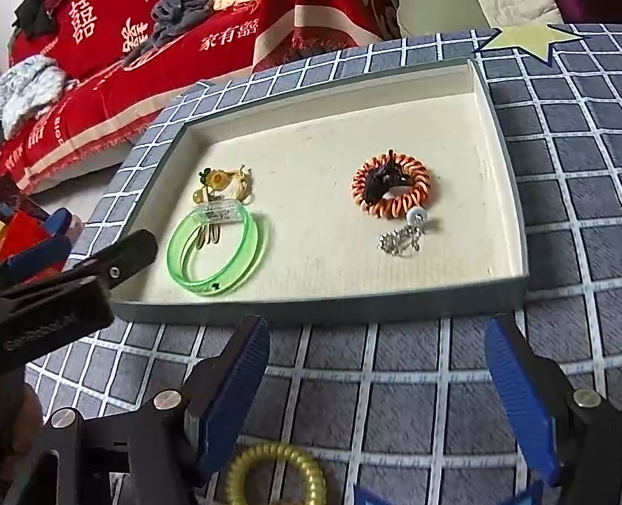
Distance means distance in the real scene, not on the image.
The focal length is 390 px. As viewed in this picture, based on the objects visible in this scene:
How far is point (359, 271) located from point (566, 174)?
152 mm

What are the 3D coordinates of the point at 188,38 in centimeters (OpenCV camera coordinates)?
(-42.6, -67.5, 107.7)

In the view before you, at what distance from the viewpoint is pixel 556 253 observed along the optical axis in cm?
18.7

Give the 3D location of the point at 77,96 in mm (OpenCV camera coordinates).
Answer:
(-1049, -639, 1371)

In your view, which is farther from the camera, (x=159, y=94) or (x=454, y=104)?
(x=159, y=94)

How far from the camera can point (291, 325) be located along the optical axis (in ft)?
0.739

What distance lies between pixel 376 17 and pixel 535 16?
0.471 meters

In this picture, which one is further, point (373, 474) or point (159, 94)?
point (159, 94)

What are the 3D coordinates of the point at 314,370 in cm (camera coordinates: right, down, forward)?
(0.1, 6.5, 20.8)

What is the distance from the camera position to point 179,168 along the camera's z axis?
0.368 m

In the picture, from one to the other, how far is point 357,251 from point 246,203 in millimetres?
115

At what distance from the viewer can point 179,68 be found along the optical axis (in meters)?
1.066

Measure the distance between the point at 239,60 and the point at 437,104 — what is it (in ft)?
2.782

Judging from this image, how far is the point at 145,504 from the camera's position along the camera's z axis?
5.2 cm

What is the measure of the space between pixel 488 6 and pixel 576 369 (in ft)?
1.916

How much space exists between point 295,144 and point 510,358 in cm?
27.9

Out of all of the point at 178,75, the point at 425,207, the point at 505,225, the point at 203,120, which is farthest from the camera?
the point at 178,75

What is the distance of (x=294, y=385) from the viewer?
0.207m

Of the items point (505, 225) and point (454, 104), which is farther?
point (454, 104)

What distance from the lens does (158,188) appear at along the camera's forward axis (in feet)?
1.128

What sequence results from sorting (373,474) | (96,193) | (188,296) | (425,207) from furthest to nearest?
(96,193) > (188,296) > (425,207) > (373,474)

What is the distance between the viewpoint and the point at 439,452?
0.157 metres

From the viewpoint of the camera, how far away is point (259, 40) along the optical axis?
86.4 centimetres
